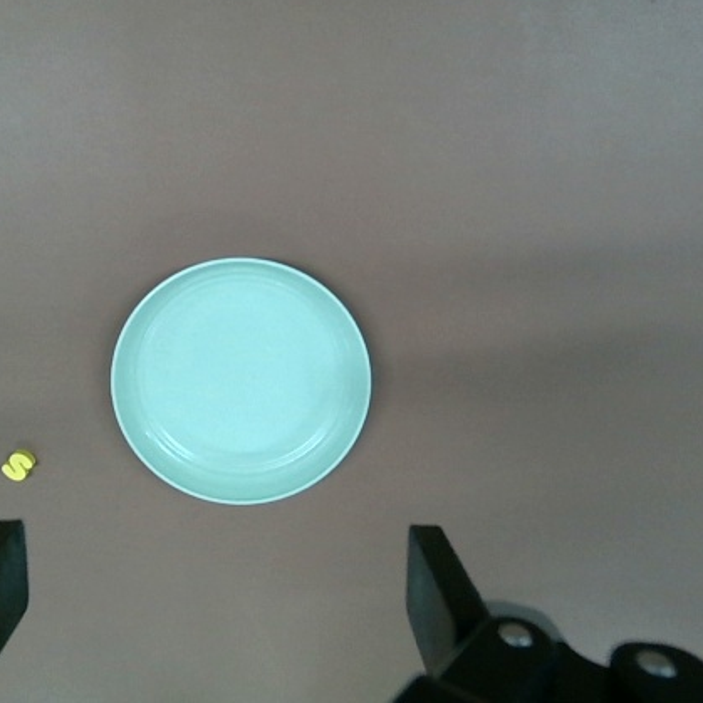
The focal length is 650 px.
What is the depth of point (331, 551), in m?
0.552
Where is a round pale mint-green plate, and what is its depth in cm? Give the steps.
Pixel: (240, 359)
Endpoints: (111, 381), (369, 381)
Size in the image = 369 - 111 = 258 px
Actual size ≈ 19.7 cm
Distance = focal length · actual size / size in the image = 650 · 19.7 / 258 = 49.6 cm
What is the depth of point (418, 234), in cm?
49.2
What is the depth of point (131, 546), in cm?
55.3
